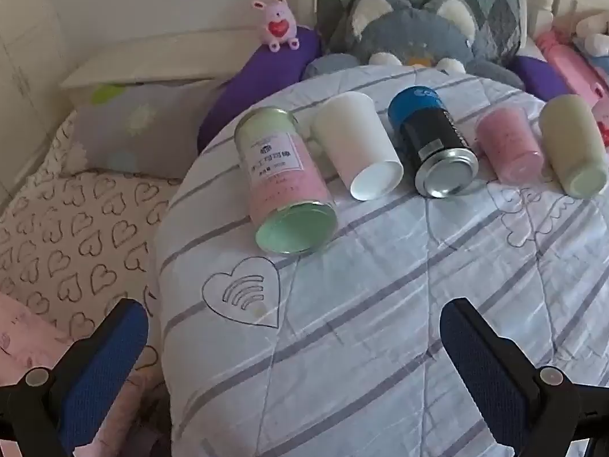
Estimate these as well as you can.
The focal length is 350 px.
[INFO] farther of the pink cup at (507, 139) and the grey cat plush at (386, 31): grey cat plush
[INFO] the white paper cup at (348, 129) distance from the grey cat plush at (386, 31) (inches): 27.7
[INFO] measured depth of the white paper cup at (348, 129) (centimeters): 30.3
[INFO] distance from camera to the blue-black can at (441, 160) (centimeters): 27.9
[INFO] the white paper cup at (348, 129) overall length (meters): 0.100
